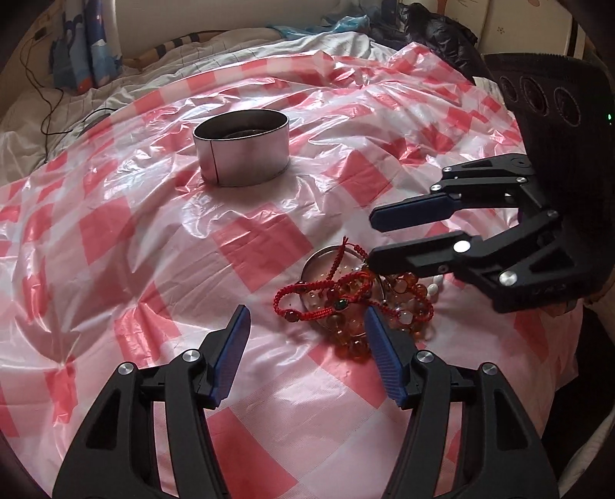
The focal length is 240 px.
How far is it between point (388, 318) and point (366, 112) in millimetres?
282

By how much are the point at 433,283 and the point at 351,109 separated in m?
0.266

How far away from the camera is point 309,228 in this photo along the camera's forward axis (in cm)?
17.9

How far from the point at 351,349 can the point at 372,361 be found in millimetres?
15

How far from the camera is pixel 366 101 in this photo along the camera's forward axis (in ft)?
1.040

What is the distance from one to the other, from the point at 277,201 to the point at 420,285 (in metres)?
0.129

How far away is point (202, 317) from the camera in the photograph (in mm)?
141

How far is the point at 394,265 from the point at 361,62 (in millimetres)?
715

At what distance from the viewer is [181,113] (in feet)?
0.943

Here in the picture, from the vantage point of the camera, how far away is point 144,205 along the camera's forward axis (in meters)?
0.177

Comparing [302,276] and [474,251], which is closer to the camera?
[474,251]

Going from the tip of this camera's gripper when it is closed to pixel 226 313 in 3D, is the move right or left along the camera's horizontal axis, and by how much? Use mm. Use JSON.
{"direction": "left", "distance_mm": 52}

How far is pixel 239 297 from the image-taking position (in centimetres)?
15.0

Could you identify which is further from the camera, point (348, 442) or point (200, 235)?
point (200, 235)

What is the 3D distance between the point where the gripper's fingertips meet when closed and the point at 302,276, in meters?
0.036

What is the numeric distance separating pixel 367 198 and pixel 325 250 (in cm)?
6.9

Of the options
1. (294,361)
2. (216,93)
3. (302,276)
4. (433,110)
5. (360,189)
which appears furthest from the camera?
(433,110)

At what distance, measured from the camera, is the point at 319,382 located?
0.118m

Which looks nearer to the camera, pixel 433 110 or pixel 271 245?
pixel 271 245

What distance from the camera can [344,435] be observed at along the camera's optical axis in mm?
94

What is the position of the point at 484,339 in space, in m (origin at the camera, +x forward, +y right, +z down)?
(0.126, 0.129, 0.065)

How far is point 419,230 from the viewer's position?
192 millimetres

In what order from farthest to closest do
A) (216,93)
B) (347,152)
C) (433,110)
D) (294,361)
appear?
(433,110) → (216,93) → (347,152) → (294,361)

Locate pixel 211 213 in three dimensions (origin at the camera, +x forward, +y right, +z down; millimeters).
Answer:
(181, -77, -30)

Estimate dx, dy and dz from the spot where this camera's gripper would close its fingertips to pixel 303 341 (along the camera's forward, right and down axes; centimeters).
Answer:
(0.8, -0.1, 2.1)

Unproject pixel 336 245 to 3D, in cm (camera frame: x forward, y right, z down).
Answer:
(17.8, 2.3, -0.4)

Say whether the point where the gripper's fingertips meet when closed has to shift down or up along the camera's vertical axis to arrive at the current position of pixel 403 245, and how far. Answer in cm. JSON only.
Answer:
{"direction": "up", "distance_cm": 3.7}
